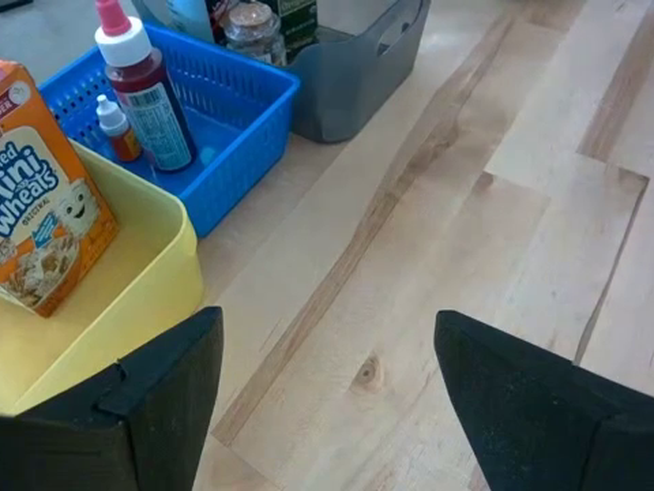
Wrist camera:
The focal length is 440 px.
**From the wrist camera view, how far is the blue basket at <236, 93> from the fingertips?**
0.231 m away.

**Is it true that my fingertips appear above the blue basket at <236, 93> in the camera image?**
No.

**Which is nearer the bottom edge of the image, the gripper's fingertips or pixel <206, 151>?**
The gripper's fingertips are closer to the bottom edge than pixel <206, 151>.

